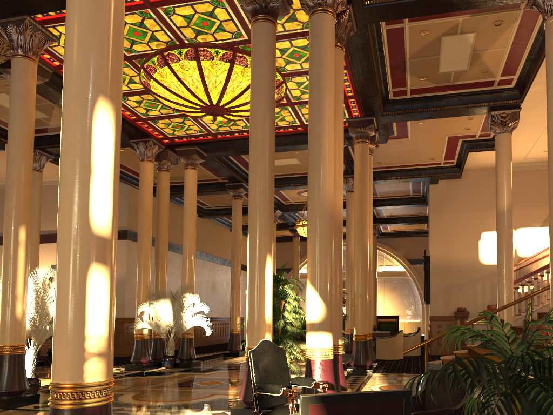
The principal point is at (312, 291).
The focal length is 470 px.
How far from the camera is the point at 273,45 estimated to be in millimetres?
6442

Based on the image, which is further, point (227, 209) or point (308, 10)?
point (227, 209)

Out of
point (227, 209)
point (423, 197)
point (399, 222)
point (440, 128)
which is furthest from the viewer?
point (399, 222)

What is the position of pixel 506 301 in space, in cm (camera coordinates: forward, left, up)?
(1030, -425, -22)

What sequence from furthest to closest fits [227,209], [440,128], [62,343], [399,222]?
1. [399,222]
2. [227,209]
3. [440,128]
4. [62,343]

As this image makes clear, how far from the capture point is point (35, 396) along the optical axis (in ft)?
23.8

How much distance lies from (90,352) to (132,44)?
7540 mm

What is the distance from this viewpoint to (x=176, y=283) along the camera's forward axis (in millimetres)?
19449

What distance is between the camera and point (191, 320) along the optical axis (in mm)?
11962

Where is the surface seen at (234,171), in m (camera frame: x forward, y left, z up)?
(15.09, 2.61, 3.84)

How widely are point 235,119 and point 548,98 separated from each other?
6615 mm

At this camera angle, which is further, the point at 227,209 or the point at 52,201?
the point at 227,209

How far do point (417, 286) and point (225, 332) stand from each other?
11.1 meters

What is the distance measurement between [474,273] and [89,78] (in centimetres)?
1468

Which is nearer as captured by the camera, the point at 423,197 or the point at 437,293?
the point at 437,293

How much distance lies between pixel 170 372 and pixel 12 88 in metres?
6.69

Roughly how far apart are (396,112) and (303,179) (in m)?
6.09

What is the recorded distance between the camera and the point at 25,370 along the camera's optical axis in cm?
720

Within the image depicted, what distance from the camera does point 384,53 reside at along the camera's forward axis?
28.7 ft

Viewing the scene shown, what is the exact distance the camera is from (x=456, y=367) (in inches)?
90.8

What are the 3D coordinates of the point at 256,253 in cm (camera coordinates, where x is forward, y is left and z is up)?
(621, 76, 50)

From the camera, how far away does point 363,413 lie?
250cm

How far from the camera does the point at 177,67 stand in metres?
8.63
